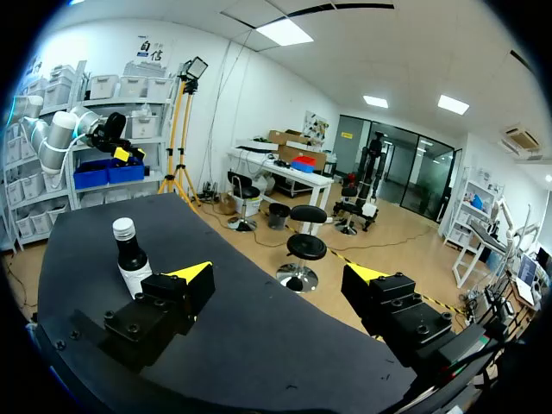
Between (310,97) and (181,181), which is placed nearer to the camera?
(181,181)

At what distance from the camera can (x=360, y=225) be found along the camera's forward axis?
2815 mm

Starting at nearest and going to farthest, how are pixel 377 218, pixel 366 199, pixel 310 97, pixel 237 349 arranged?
pixel 237 349 → pixel 366 199 → pixel 377 218 → pixel 310 97

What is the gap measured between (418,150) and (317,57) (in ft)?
12.220

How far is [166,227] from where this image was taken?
1.808 ft

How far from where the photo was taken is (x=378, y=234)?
2.603m

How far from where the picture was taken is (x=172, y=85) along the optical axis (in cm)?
133.1

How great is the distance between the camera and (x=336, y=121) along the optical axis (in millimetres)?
5112

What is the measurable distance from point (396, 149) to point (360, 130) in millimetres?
1273

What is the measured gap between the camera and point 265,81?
2.676 m

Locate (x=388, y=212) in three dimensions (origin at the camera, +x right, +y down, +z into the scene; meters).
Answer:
(2.516, 0.134, 3.719)

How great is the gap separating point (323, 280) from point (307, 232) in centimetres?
62.0

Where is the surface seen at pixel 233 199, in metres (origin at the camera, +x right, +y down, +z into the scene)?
(-0.637, -0.097, 2.386)

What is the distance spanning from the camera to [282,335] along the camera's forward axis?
0.295 metres

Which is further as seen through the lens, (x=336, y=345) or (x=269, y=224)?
(x=269, y=224)

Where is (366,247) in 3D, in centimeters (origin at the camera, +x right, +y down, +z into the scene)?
(113.8, 54.3, 217.1)

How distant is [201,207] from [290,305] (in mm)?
2363

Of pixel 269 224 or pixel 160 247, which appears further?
pixel 269 224

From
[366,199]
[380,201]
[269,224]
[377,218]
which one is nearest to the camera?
[269,224]

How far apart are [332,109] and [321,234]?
412.2cm

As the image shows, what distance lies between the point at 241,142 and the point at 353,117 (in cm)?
415.9

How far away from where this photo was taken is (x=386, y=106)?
335.8 centimetres

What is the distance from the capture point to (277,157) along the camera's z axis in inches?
100.75
